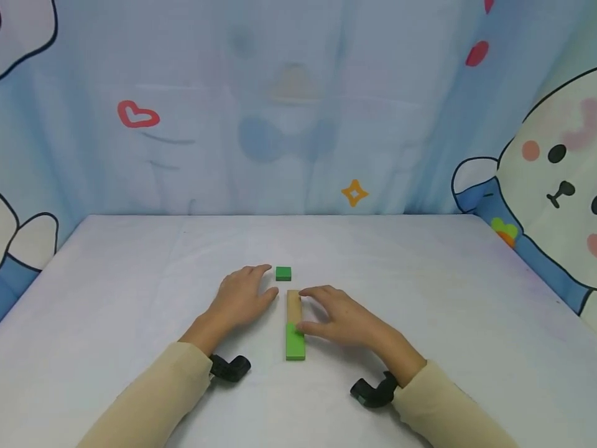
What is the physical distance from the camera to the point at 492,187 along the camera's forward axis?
787mm

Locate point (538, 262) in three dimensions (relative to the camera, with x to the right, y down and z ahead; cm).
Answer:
(52.2, 9.3, 65.0)

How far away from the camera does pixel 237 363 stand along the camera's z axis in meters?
0.436

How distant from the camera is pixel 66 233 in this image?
65.7 centimetres

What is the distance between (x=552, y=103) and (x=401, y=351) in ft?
2.174

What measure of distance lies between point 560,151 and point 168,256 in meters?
0.836

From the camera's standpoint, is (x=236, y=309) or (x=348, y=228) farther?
(x=348, y=228)

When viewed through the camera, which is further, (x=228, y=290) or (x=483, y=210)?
(x=483, y=210)

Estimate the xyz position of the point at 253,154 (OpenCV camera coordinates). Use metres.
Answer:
(-0.097, -0.166, 0.658)

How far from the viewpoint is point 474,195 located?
2.638 ft

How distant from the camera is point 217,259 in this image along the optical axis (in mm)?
620

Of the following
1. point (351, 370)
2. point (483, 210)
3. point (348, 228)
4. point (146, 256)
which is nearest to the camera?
point (351, 370)

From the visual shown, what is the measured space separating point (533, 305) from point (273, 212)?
59.8 centimetres

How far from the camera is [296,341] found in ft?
1.580

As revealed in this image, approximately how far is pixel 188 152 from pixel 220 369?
1.525 ft

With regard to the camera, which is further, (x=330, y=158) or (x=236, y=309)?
(x=330, y=158)

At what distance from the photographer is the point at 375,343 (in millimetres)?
403

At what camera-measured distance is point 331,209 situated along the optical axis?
31.01 inches

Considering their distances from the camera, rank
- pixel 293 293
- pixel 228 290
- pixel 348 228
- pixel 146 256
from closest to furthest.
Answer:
pixel 228 290 → pixel 293 293 → pixel 146 256 → pixel 348 228

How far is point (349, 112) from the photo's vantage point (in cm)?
60.4

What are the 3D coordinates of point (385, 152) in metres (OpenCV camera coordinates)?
(0.198, -0.180, 0.686)

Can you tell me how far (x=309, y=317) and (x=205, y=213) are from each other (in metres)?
0.402

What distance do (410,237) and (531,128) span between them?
38.3 cm
